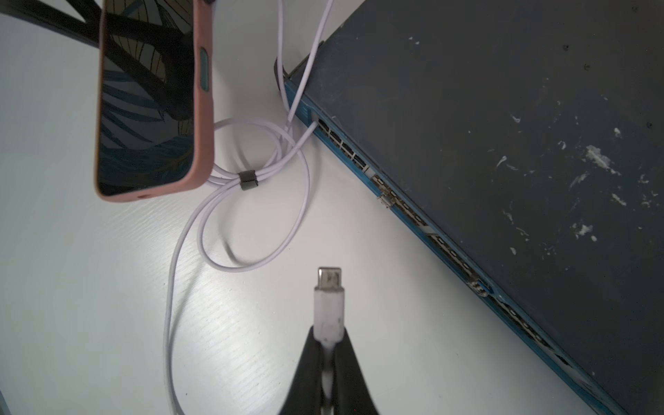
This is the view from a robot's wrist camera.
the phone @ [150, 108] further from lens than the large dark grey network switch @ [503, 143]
No.
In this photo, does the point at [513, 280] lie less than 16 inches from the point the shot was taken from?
Yes.
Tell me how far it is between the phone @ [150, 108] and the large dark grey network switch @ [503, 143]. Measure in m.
Roughly 0.242 meters.
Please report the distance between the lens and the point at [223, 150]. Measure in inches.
Roughly 8.6 inches.
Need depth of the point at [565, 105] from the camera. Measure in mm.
Roughly 193 millimeters.
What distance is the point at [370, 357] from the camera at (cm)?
Roughly 20.8 centimeters.
